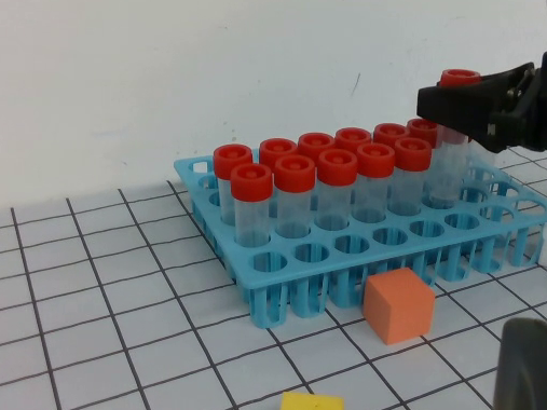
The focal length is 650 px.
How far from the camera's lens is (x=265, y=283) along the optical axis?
41.4 cm

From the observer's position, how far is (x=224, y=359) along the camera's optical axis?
1.384ft

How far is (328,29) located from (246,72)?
94mm

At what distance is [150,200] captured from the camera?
607 millimetres

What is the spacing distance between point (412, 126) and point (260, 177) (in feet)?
0.46

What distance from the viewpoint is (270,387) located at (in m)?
0.40

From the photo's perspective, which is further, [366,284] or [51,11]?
[51,11]

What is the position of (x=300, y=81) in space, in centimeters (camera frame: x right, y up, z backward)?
(2.7, 12.4, -65.8)

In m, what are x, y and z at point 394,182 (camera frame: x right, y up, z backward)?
(0.091, 0.017, -0.490)

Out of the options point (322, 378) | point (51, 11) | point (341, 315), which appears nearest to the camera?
point (322, 378)

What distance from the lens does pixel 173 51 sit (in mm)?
585

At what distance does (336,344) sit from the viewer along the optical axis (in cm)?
43.9

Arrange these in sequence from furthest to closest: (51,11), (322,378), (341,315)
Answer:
(51,11) > (341,315) > (322,378)

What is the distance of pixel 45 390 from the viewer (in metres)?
0.40

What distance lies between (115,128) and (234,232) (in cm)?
19.6

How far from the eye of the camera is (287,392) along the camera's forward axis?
365mm

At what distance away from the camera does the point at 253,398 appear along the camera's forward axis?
0.39 m

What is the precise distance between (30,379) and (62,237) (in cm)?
16.4

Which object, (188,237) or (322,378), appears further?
(188,237)

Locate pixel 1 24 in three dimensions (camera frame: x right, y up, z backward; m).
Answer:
(-0.208, 0.139, -0.516)

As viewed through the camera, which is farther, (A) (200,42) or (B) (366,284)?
(A) (200,42)

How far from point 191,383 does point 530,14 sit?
23.46 inches

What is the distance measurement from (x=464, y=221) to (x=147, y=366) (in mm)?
261
